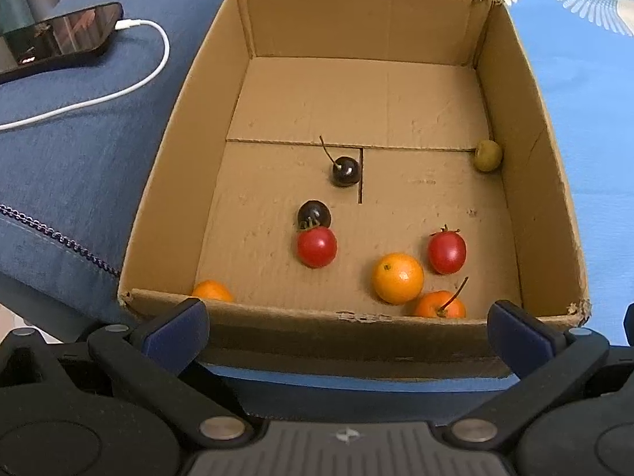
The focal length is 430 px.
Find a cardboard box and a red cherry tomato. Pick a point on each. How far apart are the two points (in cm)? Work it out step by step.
Cardboard box: pixel (402, 75), depth: about 46.3 cm
Red cherry tomato: pixel (316, 247), depth: about 32.6 cm
Offset in the image plane: about 19.3 cm
Depth offset = 46.3 - 32.6 = 13.7 cm
Total distance = sqrt(offset in the image plane^2 + depth offset^2) = sqrt(19.3^2 + 13.7^2) = 23.7 cm
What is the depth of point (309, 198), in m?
0.38
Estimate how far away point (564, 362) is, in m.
0.08
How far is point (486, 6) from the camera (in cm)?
40.0
